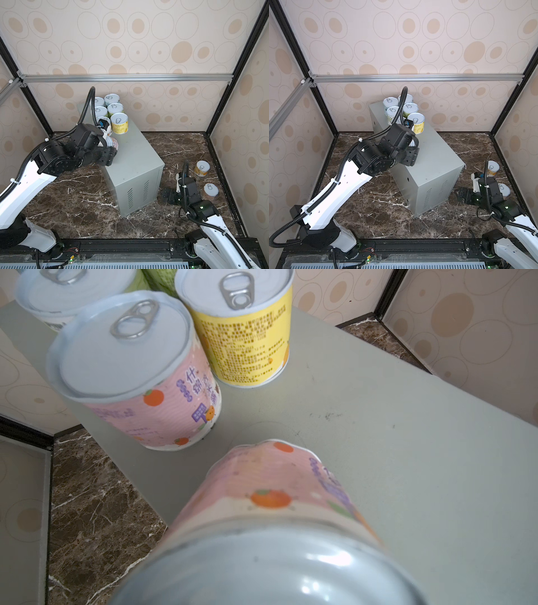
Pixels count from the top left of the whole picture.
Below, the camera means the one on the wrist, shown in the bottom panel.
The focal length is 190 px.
Operator: How much do the fingers need to go left or right to get in line with the yellow-labelled cylindrical tin @ column 244, row 335 in metres? No need to be exact.
Robot: 0.01 meters to the left
Operator: For this frame, decide whether the end effector is aligned with the upright pink-labelled cylindrical tin @ column 139, row 385 to within 0.05 meters.
Options: No | Yes
Robot: No
Operator: The distance from the gripper fingertips to the standing pink can @ column 136, row 367 is what?
Options: 0.20 meters | 0.05 meters | 0.10 meters
Robot: 0.10 meters
